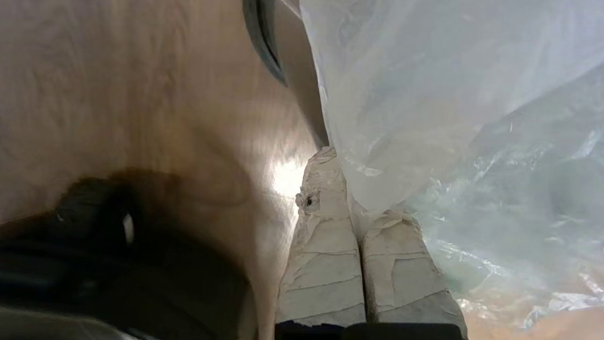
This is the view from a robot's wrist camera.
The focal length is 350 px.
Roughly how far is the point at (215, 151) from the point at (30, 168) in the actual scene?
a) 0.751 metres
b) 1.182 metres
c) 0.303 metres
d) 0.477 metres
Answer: c
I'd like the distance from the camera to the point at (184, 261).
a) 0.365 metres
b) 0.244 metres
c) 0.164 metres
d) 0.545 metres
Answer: d
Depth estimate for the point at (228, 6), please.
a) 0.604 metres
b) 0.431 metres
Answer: b
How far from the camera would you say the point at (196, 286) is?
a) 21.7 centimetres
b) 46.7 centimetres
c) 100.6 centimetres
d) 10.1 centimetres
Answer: b
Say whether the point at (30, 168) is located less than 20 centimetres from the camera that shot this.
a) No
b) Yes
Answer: a
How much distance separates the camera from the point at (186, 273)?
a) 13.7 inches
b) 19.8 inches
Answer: b
